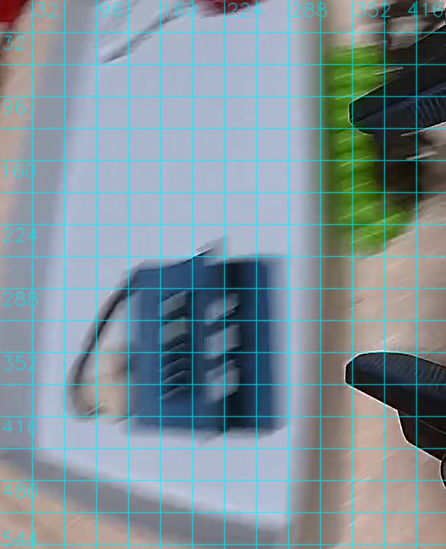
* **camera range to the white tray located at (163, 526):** 17 centimeters.
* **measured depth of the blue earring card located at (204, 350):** 17 centimeters.
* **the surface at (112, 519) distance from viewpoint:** 17 centimeters.
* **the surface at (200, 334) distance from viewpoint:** 17 centimeters.
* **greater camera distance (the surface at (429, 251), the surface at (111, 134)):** The surface at (111, 134).
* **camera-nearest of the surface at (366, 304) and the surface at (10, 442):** The surface at (366, 304).
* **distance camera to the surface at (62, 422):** 26 centimeters.
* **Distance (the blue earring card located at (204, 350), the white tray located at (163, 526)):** 7 centimeters.
